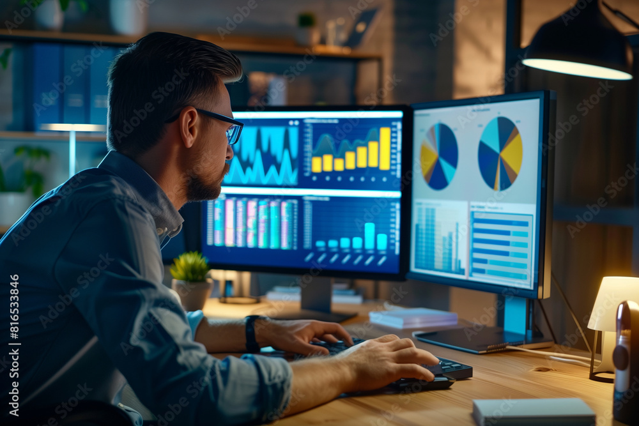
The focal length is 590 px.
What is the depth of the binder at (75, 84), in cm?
241.6
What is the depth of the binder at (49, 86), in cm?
239.8
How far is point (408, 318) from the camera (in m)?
1.491
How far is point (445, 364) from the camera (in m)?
1.045
